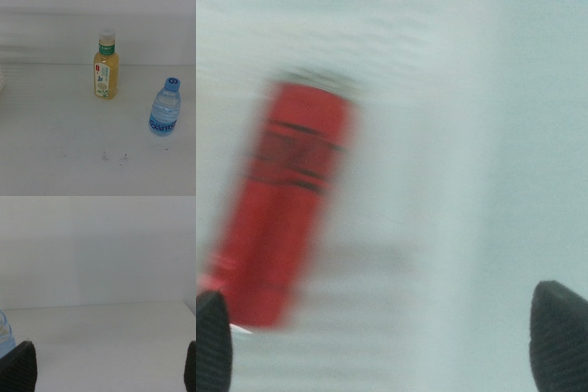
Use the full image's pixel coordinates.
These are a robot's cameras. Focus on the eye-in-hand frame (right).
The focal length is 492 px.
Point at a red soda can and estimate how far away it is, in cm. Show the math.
Pixel: (283, 201)
Edges: (234, 323), (322, 89)
Size in pixels = sqrt((322 - 234)^2 + (323 - 89)^2) = 250 px
True size: about 13.7 cm
Distance = focal length * true size / size in pixels = 492 * 13.7 / 250 = 27.0 cm
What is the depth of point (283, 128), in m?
0.274
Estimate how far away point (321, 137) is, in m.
0.277
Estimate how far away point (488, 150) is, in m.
0.335
